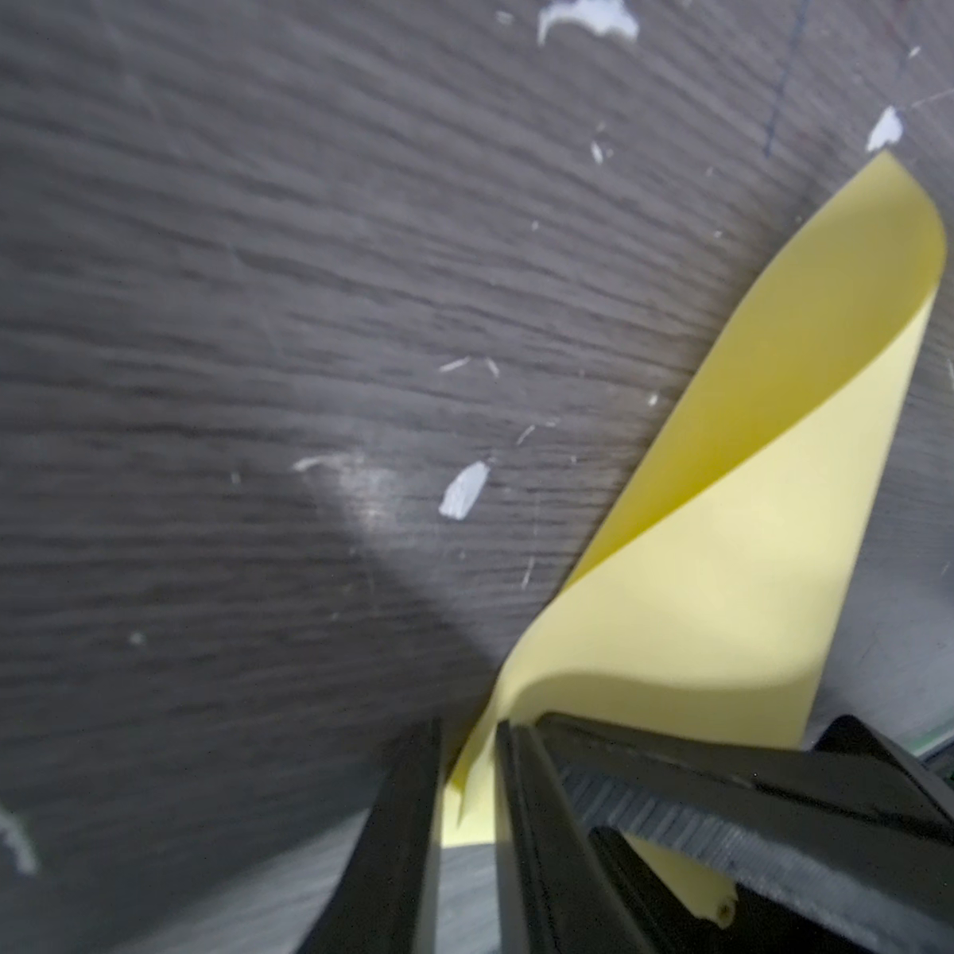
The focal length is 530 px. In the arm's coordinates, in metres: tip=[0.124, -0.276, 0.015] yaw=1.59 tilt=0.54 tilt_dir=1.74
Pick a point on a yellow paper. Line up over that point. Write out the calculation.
Yellow paper: at (681, 637)
Spot straight below the gripper: (446, 752)
Gap right in the picture ≈ 0.042 m
Gap up in the picture ≈ 0.017 m
Picture right, in the arm's axes = (cos(yaw), sin(yaw)) = (cos(1.59), sin(1.59)) = (-0.019, 1.000)
Picture up, in the arm's axes = (-sin(yaw), cos(yaw)) = (-1.000, -0.019)
Move = gap right × picture right + gap up × picture up = 0.042 × (-0.019, 1.000) + 0.017 × (-1.000, -0.019) = (-0.018, 0.042) m
New position = tip + move = (0.124, -0.276) + (-0.018, 0.042) = (0.106, -0.234) m
Length of the move = √((-0.018)² + 0.042²) = 0.046 m
Lined up before the move (within 0.02 m)? 0.046 ≥ 0.02, so no
